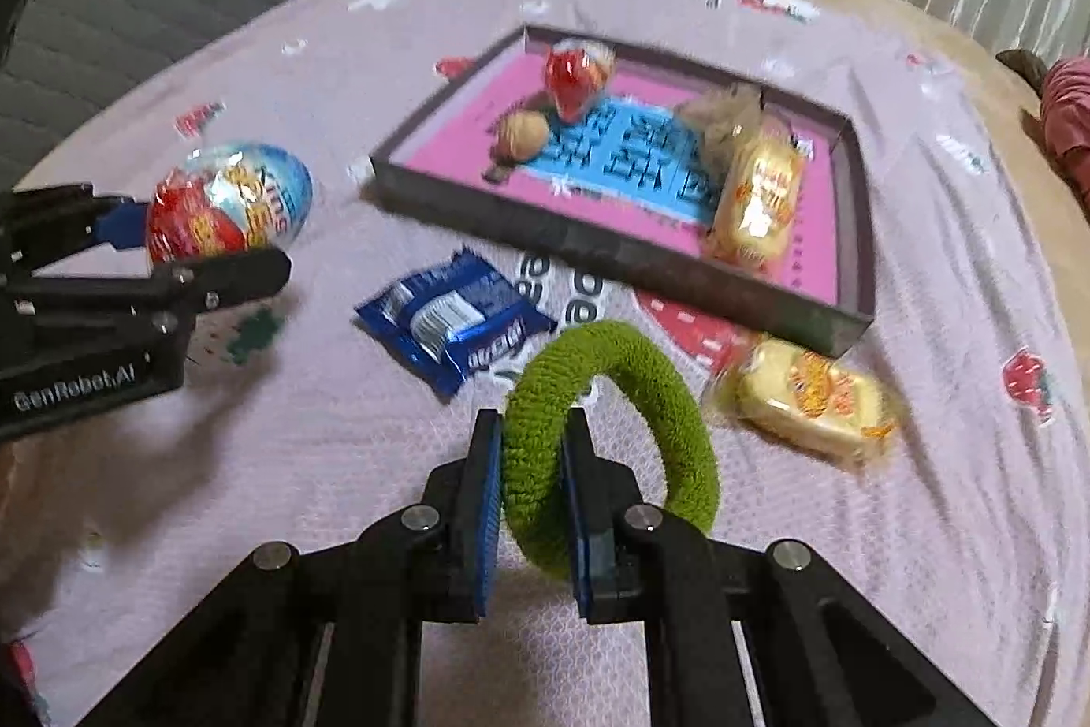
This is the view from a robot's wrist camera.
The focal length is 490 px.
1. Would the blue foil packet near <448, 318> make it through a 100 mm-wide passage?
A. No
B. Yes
B. Yes
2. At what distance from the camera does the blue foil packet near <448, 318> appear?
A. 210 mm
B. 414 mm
A. 210 mm
